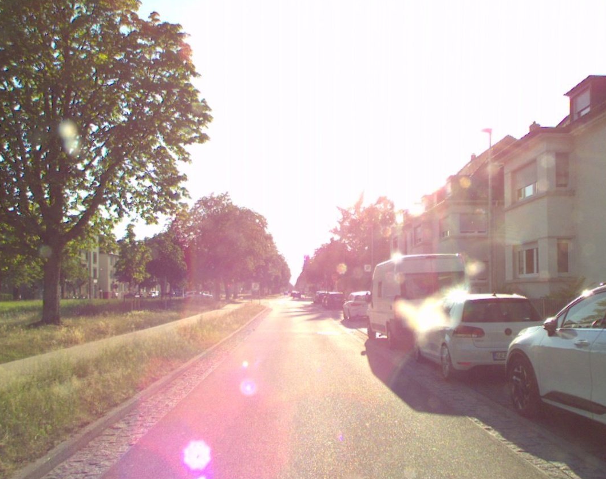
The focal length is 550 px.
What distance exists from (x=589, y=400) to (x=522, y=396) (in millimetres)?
1532

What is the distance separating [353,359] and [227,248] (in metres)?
43.8

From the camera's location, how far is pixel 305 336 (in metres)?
18.3

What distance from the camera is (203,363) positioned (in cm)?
1176

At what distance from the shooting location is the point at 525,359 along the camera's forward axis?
6649 millimetres

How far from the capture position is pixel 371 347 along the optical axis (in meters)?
15.2

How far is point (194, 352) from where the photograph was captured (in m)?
13.0

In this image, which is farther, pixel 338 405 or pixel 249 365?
pixel 249 365

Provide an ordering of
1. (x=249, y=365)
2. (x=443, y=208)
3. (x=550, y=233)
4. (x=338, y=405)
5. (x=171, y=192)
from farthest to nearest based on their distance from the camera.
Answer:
(x=443, y=208)
(x=550, y=233)
(x=171, y=192)
(x=249, y=365)
(x=338, y=405)

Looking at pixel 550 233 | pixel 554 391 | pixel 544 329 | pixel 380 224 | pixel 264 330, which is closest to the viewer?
pixel 554 391

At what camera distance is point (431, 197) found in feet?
153

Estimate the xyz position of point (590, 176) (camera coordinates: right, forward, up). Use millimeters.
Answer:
(9757, 19400, 2058)

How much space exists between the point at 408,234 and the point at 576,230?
29.3 meters

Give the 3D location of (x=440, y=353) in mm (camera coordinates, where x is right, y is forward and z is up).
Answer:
(2456, 9922, -2035)

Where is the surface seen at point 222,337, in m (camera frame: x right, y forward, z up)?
(-2.61, 17.72, -3.16)

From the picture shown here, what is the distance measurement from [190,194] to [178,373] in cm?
1052

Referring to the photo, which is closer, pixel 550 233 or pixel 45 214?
pixel 45 214

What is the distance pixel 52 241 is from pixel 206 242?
36013 millimetres

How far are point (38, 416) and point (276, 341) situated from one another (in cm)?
1115

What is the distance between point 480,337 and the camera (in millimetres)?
8932

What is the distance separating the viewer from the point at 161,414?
6.52 metres

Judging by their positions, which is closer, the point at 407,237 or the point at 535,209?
the point at 535,209

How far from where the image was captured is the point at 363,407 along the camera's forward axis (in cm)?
683
